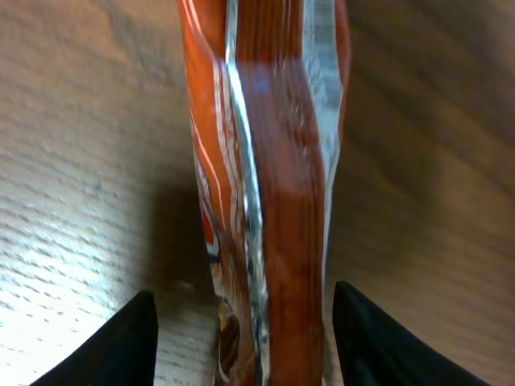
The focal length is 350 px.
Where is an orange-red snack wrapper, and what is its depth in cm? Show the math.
Pixel: (266, 46)
Edge pixels: (199, 197), (332, 184)
Size in pixels = √((332 - 199)² + (197 - 184)²) = 134 px
True size ≈ 3.2 cm
Depth = focal length × true size / size in pixels = 350 × 3.2 / 134 = 8.4 cm
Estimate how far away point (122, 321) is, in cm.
7.3
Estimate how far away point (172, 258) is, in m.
0.11
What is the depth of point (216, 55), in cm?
7.5
